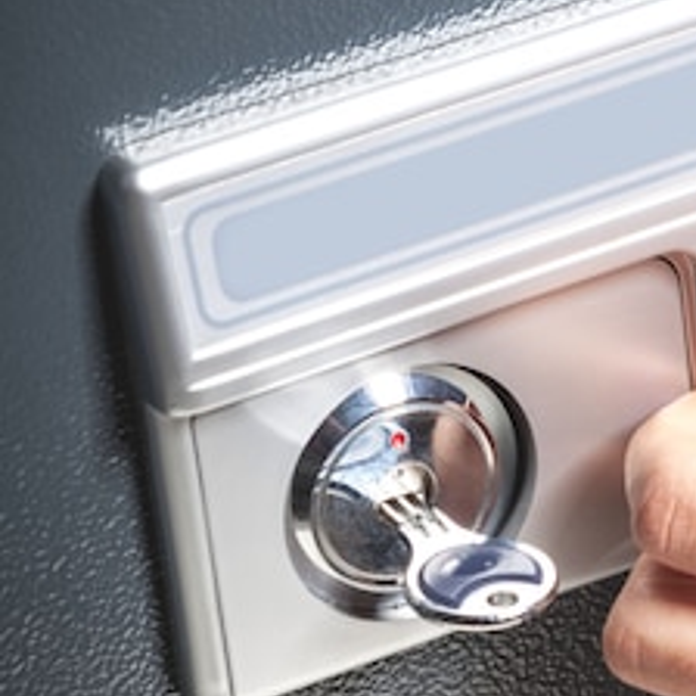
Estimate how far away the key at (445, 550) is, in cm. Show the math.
Endpoints: (372, 489), (541, 610)
Actual size ≈ 3.0 cm
Size in pixels = √((541 - 372)² + (610 - 489)²) = 208 px
Focal length ≈ 5120 px
Distance from the camera = focal length · actual size / size in pixels = 5120 · 3.0 / 208 = 73.8 cm
